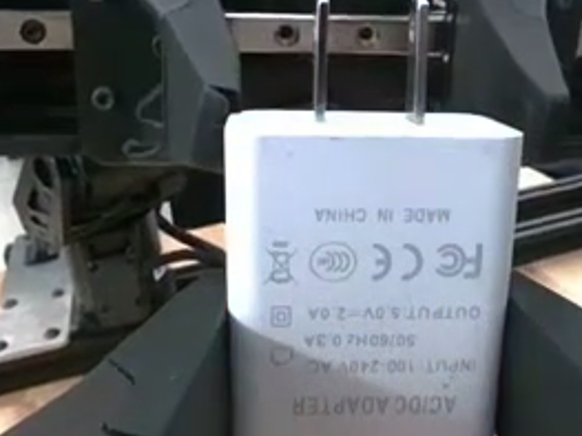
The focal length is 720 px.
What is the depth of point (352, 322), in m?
0.085
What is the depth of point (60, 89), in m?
0.180
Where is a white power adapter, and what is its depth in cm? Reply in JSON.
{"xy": [370, 195], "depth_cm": 8.2}
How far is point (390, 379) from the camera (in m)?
0.086
